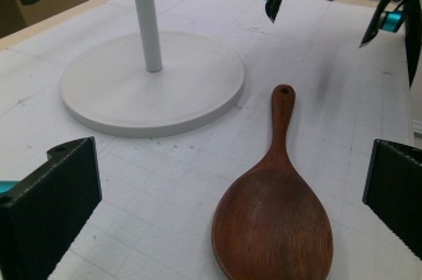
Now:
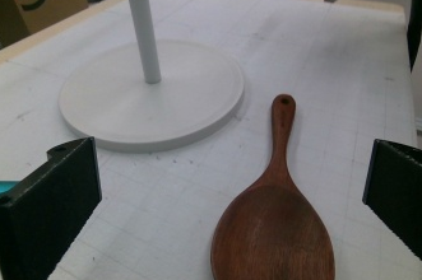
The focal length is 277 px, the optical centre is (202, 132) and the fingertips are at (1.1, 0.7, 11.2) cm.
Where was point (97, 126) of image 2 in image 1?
[98, 111]
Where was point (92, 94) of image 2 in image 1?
[93, 81]
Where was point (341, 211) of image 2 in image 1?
[339, 196]
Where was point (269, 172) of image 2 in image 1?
[268, 157]
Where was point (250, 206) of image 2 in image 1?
[250, 189]
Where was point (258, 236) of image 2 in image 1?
[257, 216]
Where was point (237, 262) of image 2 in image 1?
[237, 241]
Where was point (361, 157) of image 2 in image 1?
[359, 146]
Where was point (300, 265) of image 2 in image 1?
[299, 244]
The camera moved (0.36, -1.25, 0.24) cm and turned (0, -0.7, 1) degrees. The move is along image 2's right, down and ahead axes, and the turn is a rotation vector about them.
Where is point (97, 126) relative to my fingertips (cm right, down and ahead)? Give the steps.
Same point in image 1: (98, 111)
Lens distortion: small
With the camera's turn undone = (98, 111) rotated by (0, 0.7, -1) degrees = (101, 113)
Parallax in y = 113 − 126 = -13 px
Pixels from centre = 113 − 132 = -19 px
Depth = (focal length × move down − pixels from centre × move ahead) / parallax = (277 × (-1.25) − (-19) × 0.24) / (-13) = (-346.25 − (-4.56)) / (-13) = -341.69 / (-13) = 26.3 cm
Right of the camera = (x − centre x) × depth / focal length = (97 − 202) × 26.3 / 277 = -10.0 cm
Down from the camera = (y − centre y) × depth / focal length = (126 − 132) × 26.3 / 277 = -0.6 cm
Offset = (right, down, depth) − fingertips = (-10.0, -0.6, 26.3) − (1.1, 0.7, 11.2) = (-11.1, -1.3, 15.1) cm
Between the fingers? no
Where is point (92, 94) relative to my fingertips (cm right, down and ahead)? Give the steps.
Same point in image 1: (93, 81)
Lens distortion: small
With the camera's turn undone = (93, 81) rotated by (0, 0.7, -1) degrees = (96, 83)
Parallax in y = 83 − 94 = -11 px
Pixels from centre = 83 − 132 = -49 px
Depth = (focal length × move down − pixels from centre × move ahead) / parallax = (277 × (-1.25) − (-49) × 0.24) / (-11) = (-346.25 − (-11.76)) / (-11) = -334.49 / (-11) = 30.4 cm
Right of the camera = (x − centre x) × depth / focal length = (92 − 202) × 30.4 / 277 = -12.1 cm
Down from the camera = (y − centre y) × depth / focal length = (94 − 132) × 30.4 / 277 = -4.2 cm
Offset = (right, down, depth) − fingertips = (-12.1, -4.2, 30.4) − (1.1, 0.7, 11.2) = (-13.2, -4.9, 19.2) cm
Between the fingers? no
